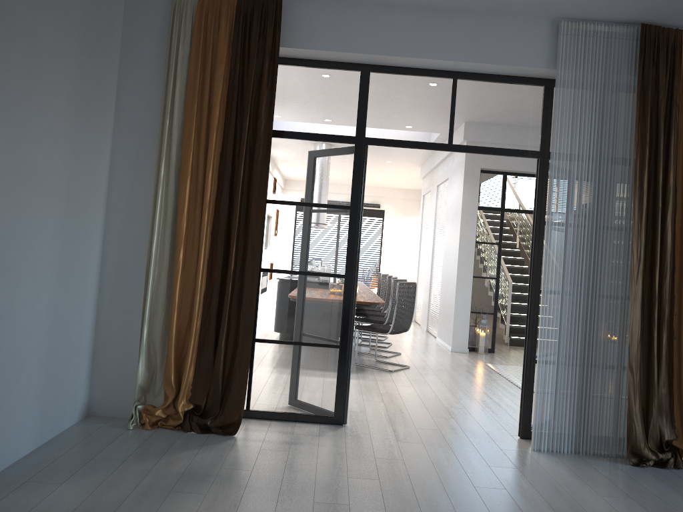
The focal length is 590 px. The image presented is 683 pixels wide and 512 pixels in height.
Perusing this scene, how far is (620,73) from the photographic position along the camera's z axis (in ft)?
13.8

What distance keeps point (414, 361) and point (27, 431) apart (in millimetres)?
5002

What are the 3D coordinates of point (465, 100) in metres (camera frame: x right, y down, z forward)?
(0.94, -1.06, 4.46)

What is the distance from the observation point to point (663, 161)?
417cm

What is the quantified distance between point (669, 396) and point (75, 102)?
434 centimetres

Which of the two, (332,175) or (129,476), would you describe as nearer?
(129,476)

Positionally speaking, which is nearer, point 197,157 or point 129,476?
point 129,476

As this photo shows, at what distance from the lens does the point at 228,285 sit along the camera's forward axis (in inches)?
158

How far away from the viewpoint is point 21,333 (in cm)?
316

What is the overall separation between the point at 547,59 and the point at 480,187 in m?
4.65

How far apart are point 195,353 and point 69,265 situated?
1.01m

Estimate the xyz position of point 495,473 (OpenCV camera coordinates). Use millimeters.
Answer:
(938, 1417, 3593)

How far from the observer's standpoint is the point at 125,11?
4221 mm

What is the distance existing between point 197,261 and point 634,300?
300 cm

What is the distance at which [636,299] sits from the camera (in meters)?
4.02

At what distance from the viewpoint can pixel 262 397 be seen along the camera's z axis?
4.37 meters

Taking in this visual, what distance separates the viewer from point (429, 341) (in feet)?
31.4

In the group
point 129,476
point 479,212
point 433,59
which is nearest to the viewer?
point 129,476

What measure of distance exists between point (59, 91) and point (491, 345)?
704cm

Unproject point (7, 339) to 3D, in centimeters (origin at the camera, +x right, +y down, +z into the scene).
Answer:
(-171, 51, 302)

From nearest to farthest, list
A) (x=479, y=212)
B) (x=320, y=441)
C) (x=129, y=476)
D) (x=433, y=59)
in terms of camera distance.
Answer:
(x=129, y=476) → (x=320, y=441) → (x=433, y=59) → (x=479, y=212)

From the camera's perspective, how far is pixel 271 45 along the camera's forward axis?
13.5 ft

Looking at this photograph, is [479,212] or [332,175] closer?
[332,175]
